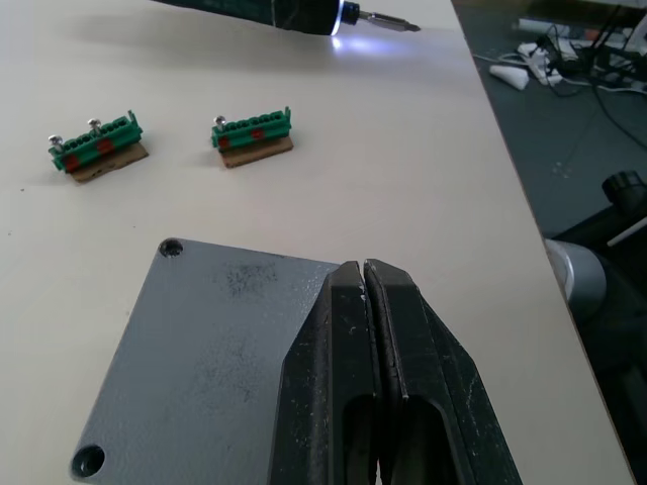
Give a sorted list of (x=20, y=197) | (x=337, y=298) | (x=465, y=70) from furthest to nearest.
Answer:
(x=465, y=70)
(x=20, y=197)
(x=337, y=298)

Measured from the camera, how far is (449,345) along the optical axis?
0.068m

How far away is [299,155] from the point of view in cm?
25.1

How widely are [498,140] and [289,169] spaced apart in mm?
158

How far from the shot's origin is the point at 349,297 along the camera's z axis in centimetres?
7.5

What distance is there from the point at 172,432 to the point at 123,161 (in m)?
0.177

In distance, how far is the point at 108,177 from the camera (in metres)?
0.224

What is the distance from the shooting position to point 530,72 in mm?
1518

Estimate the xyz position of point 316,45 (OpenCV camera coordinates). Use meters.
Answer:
(-0.005, -0.156, 0.315)

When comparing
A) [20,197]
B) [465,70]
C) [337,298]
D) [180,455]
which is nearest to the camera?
[337,298]

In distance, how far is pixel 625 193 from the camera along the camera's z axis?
38.0 centimetres

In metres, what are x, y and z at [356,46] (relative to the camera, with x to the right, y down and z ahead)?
(0.027, -0.159, 0.322)

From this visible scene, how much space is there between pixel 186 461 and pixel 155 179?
169mm

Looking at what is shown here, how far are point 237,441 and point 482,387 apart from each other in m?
0.070

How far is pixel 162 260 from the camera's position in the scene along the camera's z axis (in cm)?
12.7

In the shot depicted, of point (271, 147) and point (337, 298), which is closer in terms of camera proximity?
point (337, 298)

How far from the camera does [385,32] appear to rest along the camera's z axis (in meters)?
0.341

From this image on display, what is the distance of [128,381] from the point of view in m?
0.106

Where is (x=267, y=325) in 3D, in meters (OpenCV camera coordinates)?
(-0.016, 0.025, 0.117)

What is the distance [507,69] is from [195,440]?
1663mm

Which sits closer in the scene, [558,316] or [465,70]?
[558,316]

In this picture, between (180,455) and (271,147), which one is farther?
(271,147)

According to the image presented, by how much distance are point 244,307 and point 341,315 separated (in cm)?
5.7
